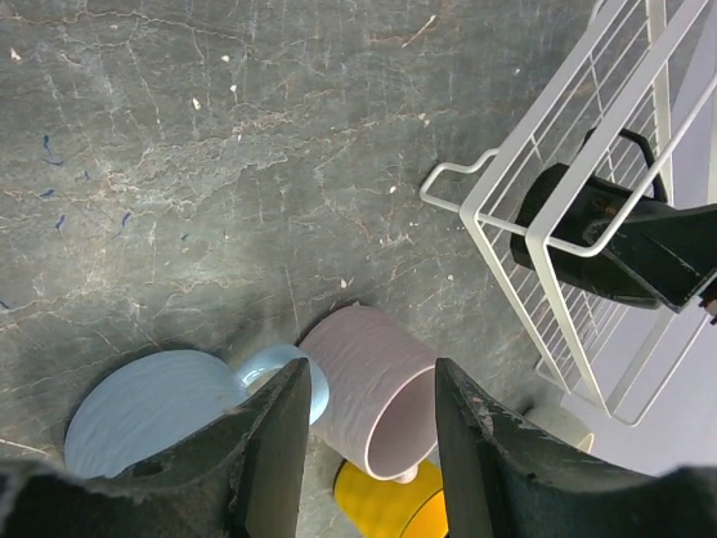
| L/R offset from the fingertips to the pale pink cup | right 0.9 centimetres |
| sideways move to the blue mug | left 10.6 centimetres |
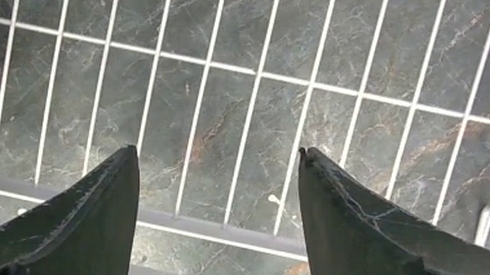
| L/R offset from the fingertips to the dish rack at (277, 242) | right 3.6 centimetres |
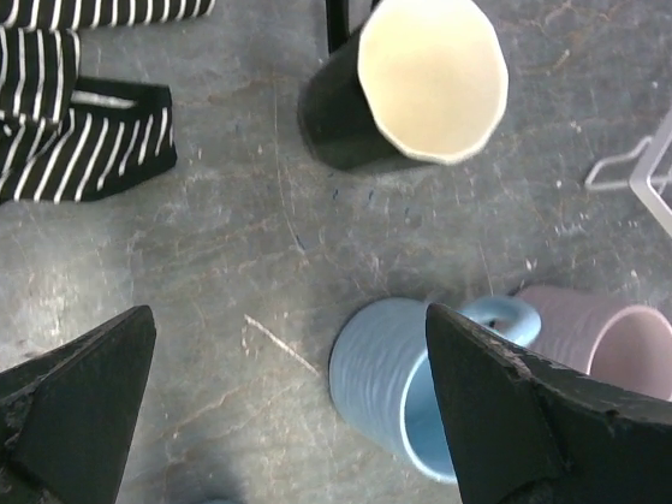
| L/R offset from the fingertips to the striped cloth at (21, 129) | left 14.6 centimetres |
